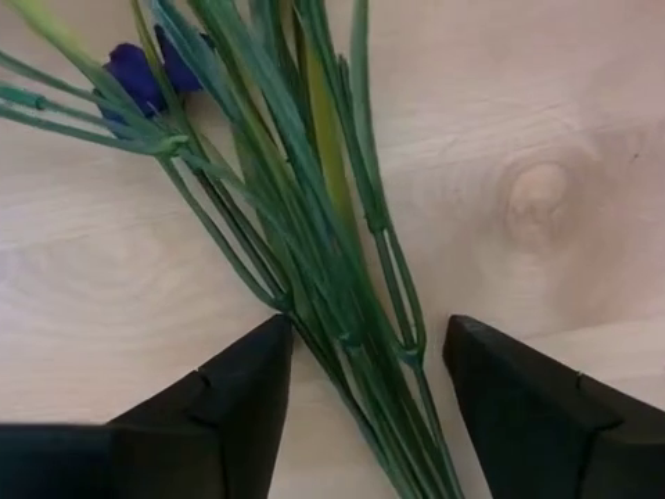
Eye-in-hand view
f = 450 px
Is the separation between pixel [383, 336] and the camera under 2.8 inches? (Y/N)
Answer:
N
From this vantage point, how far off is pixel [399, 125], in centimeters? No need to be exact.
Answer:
11 centimeters
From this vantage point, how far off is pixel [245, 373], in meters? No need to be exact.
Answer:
0.07 meters
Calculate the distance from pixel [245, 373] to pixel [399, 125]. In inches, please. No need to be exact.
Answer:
3 inches
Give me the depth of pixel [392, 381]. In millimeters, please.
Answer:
99 millimeters
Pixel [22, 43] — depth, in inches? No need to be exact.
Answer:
4 inches
